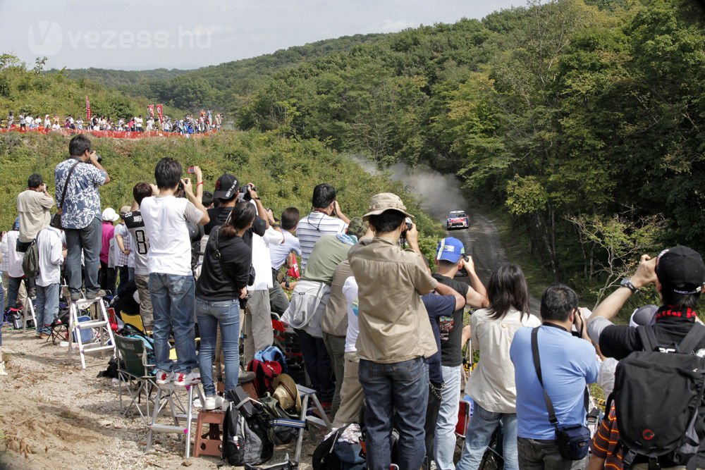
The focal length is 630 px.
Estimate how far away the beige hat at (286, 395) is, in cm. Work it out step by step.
Edge pixels: (279, 374), (291, 412)
True span ≈ 30.8 cm
Span in the image = √((291 - 279)² + (412 - 374)²) = 40 px
Depth = focal length × true span / span in the image = 630 × 30.8 / 40 = 485.1 cm
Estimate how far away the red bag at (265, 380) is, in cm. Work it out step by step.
Edge pixels: (259, 360), (259, 397)
True span ≈ 30.9 cm
Span in the image = 397 - 360 = 37 px
Depth = focal length × true span / span in the image = 630 × 30.9 / 37 = 526.1 cm
